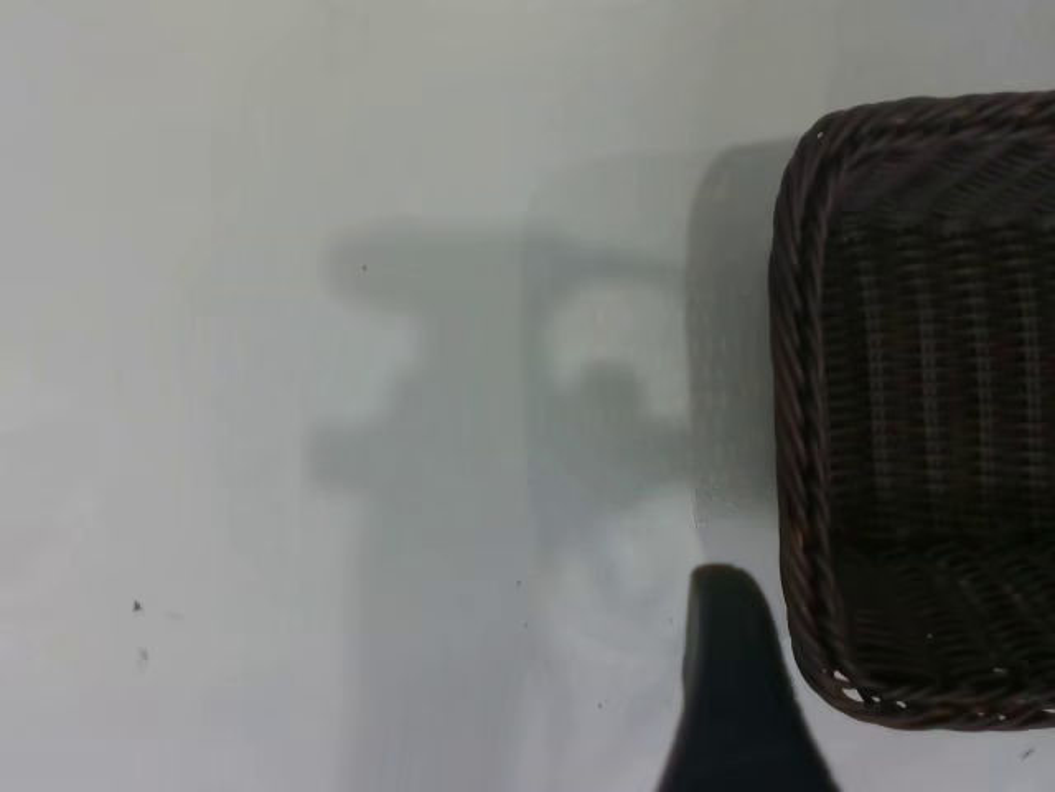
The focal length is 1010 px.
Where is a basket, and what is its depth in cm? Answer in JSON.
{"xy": [923, 413], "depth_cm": 41.0}
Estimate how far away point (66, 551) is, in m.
0.41
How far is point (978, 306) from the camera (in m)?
0.41
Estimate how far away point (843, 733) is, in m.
0.43
